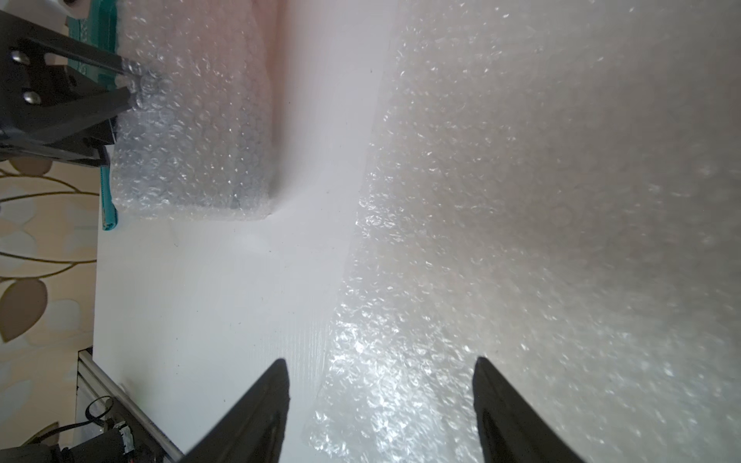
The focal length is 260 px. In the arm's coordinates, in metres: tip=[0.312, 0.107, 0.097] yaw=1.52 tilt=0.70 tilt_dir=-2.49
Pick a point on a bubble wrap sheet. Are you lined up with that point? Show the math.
Bubble wrap sheet: at (546, 249)
Where the gripper would land if lowered vertically: (441, 316)
Gap right in the picture ≈ 0.060 m
Gap up in the picture ≈ 0.042 m
Picture right, in the arm's axes = (cos(yaw), sin(yaw)) = (cos(1.52), sin(1.52)) = (0.051, 0.999)
Picture up, in the arm's axes = (-sin(yaw), cos(yaw)) = (-0.999, 0.051)
Move = gap right × picture right + gap up × picture up = 0.060 × (0.051, 0.999) + 0.042 × (-0.999, 0.051) = (-0.039, 0.062) m
New position = tip + move = (0.312, 0.107) + (-0.039, 0.062) = (0.273, 0.169) m
Length of the move = √((-0.039)² + 0.062²) = 0.073 m
Lined up (within 0.02 m)? 0.073 ≥ 0.02, so no
